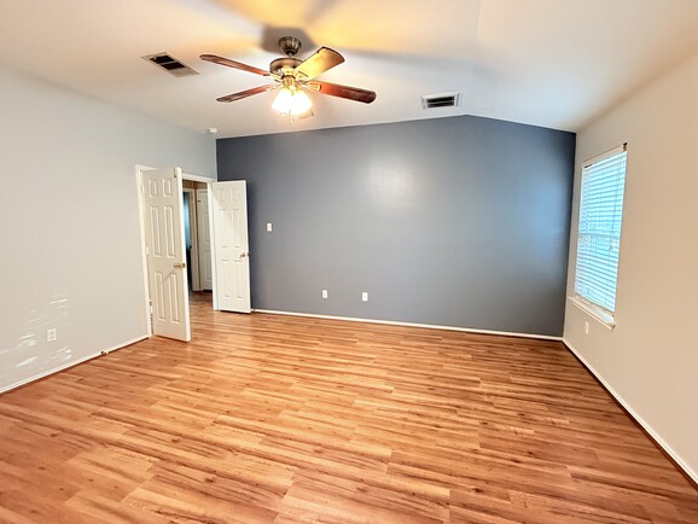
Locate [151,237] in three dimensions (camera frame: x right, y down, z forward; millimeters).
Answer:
(-2409, -309, 3965)

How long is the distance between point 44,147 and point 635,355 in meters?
5.26

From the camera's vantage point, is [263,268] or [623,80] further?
[263,268]

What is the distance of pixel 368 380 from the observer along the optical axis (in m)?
2.94

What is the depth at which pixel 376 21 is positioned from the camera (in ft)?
6.45

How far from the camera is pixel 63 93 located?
120 inches

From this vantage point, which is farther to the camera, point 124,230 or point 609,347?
point 124,230

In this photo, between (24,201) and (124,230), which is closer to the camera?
(24,201)

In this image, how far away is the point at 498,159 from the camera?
3.87m

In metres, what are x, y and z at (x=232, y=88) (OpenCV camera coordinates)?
(-1.12, -1.68, 3.08)

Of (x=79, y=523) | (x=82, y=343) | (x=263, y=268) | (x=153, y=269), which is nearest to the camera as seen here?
(x=79, y=523)

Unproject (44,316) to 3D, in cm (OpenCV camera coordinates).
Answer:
(-280, 50, 302)

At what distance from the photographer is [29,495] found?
175 centimetres

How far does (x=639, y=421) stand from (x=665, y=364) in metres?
0.52

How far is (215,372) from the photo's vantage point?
313 cm

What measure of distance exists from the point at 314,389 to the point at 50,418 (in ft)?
6.35

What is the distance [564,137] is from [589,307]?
6.43ft

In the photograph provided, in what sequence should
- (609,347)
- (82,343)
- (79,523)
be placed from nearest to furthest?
1. (79,523)
2. (609,347)
3. (82,343)

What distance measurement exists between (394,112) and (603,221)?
8.15ft

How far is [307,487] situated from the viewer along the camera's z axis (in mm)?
1776

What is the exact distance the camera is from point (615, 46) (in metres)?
1.88

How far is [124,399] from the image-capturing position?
268 cm

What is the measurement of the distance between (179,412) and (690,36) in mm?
3987
